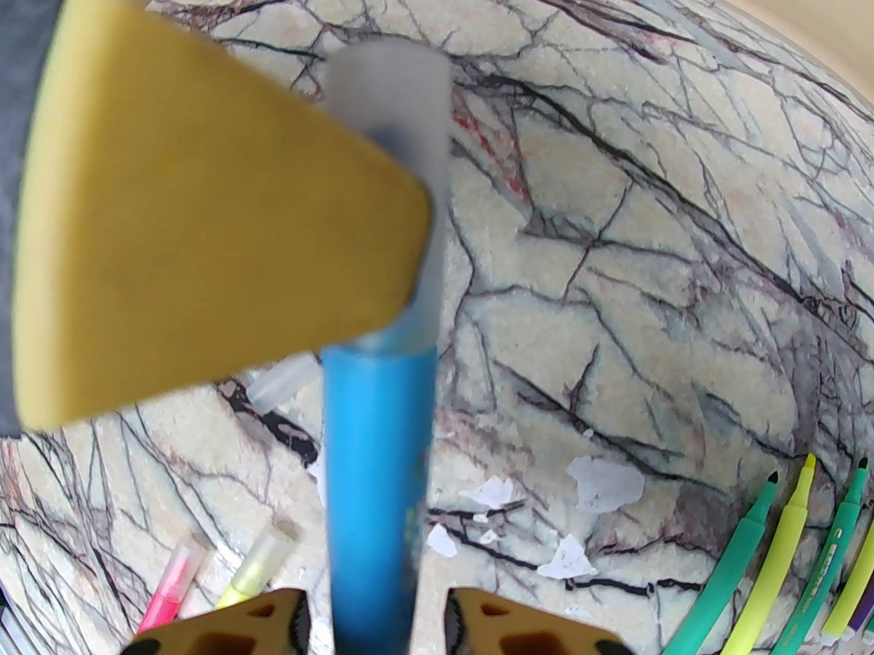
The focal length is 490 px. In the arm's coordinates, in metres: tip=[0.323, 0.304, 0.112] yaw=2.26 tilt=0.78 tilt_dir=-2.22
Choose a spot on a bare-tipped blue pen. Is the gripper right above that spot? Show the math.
Bare-tipped blue pen: pixel (392, 433)
Where the gripper would land: (390, 573)
Offset right in the picture: about 0.006 m
Offset up in the picture: about 0.028 m
Picture right, in the arm's axes = (cos(yaw), sin(yaw)) = (cos(2.26), sin(2.26)) = (-0.636, 0.772)
Picture up, in the arm's axes = (-sin(yaw), cos(yaw)) = (-0.772, -0.636)
Move = offset right * picture right + offset up * picture up = 0.006 * (-0.636, 0.772) + 0.028 * (-0.772, -0.636) = (-0.025, -0.013) m
New position = tip + move = (0.323, 0.304) + (-0.025, -0.013) = (0.298, 0.291) m
Length of the move = sqrt((-0.025)^2 + (-0.013)^2) = 0.028 m
Lined up (within 0.02 m)? 0.028 >= 0.02, so no
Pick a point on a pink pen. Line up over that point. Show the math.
Pink pen: pixel (188, 555)
Where the gripper would land: (390, 573)
Offset right in the picture: about -0.127 m
Offset up in the picture: about -0.027 m (measured parallel to the ground, though from here the point appears above the landing spot)
Picture right, in the arm's axes = (cos(yaw), sin(yaw)) = (cos(2.26), sin(2.26)) = (-0.636, 0.772)
Picture up, in the arm's axes = (-sin(yaw), cos(yaw)) = (-0.772, -0.636)
Move = offset right * picture right + offset up * picture up = -0.127 * (-0.636, 0.772) + (-0.027) * (-0.772, -0.636) = (0.102, -0.081) m
New position = tip + move = (0.323, 0.304) + (0.102, -0.081) = (0.425, 0.223) m
Length of the move = sqrt(0.102^2 + (-0.081)^2) = 0.130 m
Already lined up (within 0.02 m)? 0.130 >= 0.02, so no
